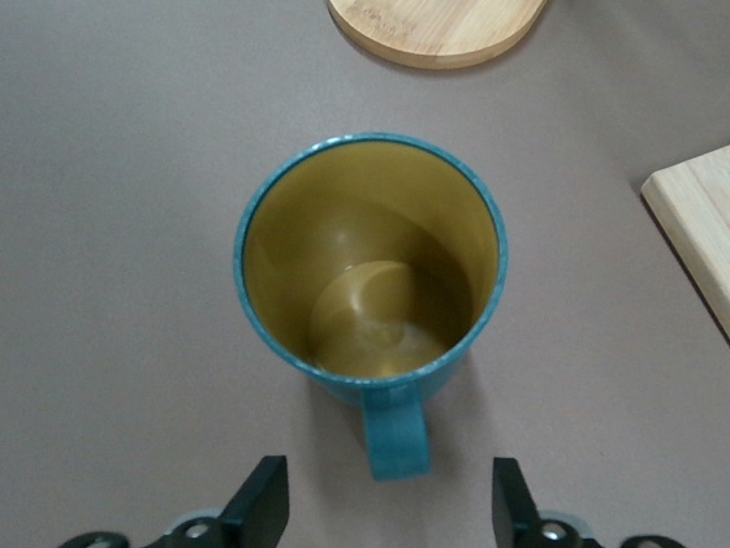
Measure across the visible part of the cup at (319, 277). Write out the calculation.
Physical size ≈ 7.5 cm
Opposite edges: (235, 243), (474, 340)
Apparent size = √((474 − 235)² + (340 − 243)²) = 258 px
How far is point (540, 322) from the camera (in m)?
0.247
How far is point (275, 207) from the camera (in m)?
0.165
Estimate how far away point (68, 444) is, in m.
0.222
